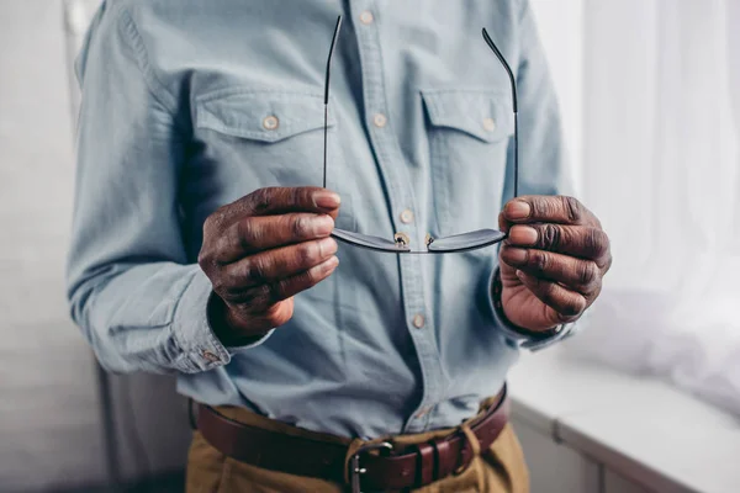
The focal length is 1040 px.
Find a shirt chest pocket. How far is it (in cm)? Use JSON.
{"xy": [268, 141], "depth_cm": 90.3}
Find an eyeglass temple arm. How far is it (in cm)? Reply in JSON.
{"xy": [327, 93], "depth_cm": 79.7}
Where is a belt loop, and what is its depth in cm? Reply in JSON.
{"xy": [469, 448], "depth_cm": 95.6}
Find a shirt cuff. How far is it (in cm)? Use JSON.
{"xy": [200, 330], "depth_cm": 80.5}
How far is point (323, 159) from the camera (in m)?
0.889
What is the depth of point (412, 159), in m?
0.946
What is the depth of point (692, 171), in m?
1.178
